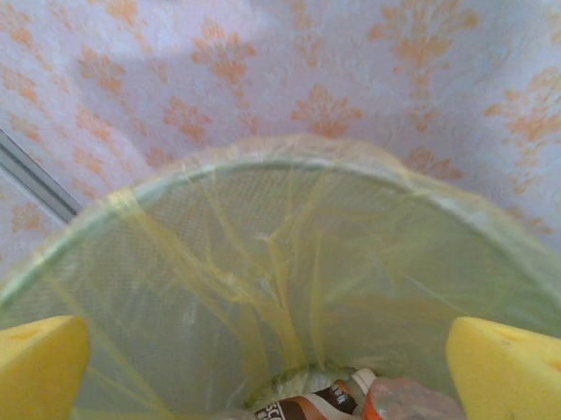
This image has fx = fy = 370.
- the brown-labelled bottle at <314, 409> depth (cm): 28.9
- the brown-labelled bottle at <314, 409> alignment move from the gripper's centerline (cm; count left and up as positive): (-3.8, -20.7)
- remaining gripper advance to the yellow-lined bin at <197, 256> (cm): 12.3
- the yellow-lined bin at <197, 256> sideways correction (cm; positive means left): 4.5
